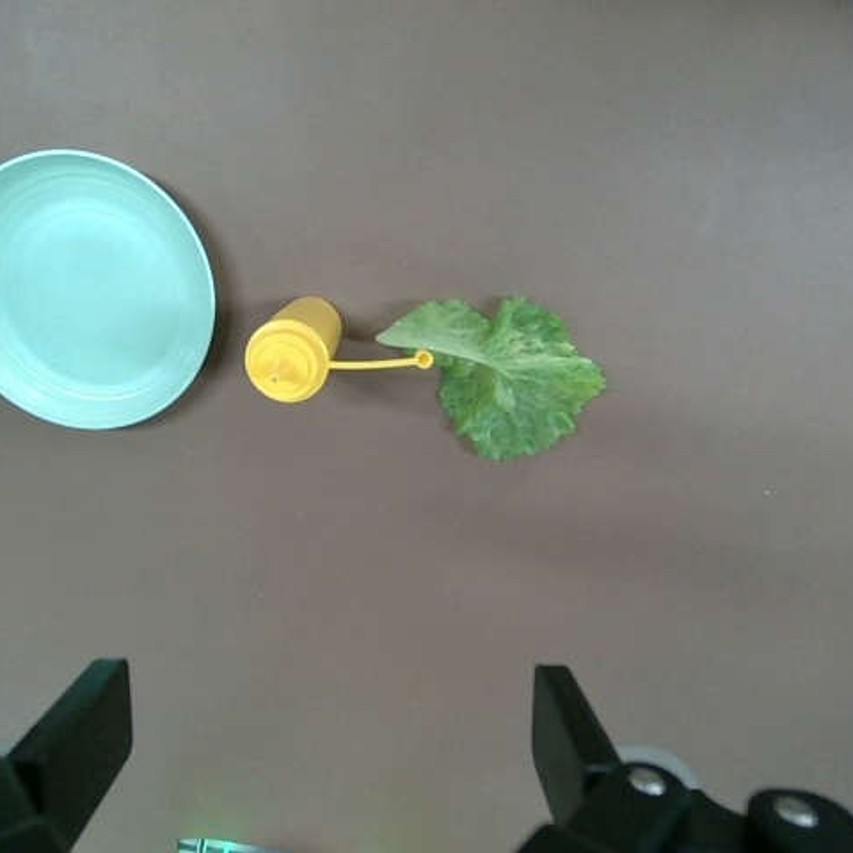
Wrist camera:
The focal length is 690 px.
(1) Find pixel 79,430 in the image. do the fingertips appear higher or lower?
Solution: lower
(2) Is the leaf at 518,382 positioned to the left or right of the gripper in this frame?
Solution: right
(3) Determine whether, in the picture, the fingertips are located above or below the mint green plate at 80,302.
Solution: below
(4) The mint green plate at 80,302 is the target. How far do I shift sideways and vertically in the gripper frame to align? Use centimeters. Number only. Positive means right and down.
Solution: (-21.3, -11.3)
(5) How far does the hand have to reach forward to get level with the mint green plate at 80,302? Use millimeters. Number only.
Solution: 369
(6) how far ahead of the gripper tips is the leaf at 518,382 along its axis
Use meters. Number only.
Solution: 0.357
